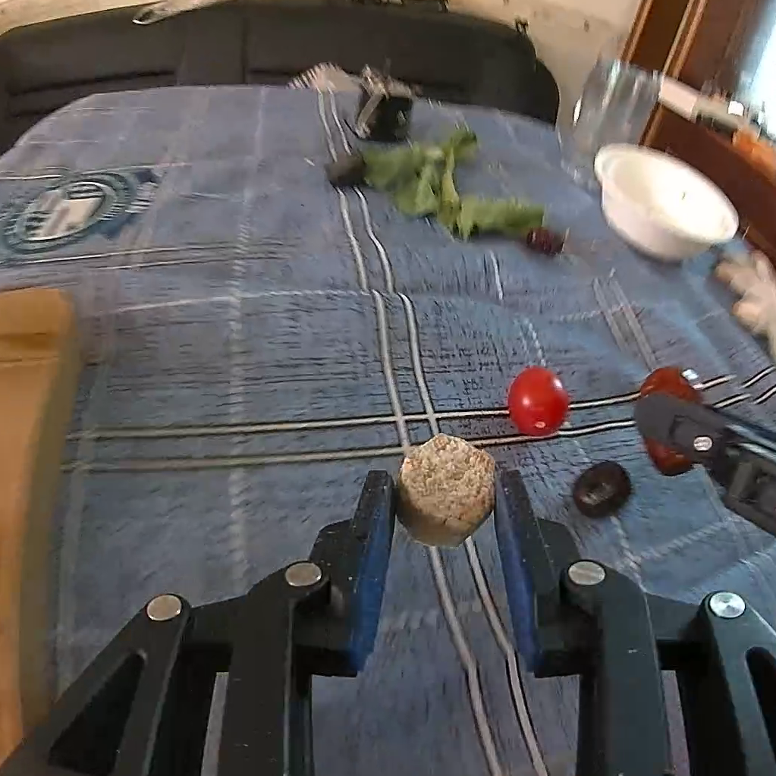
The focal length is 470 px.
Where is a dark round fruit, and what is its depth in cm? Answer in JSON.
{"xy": [600, 488], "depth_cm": 18.0}
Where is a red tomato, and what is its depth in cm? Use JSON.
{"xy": [538, 400], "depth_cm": 20.1}
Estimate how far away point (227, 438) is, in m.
0.176
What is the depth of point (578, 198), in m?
0.433
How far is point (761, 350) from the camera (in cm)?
32.1
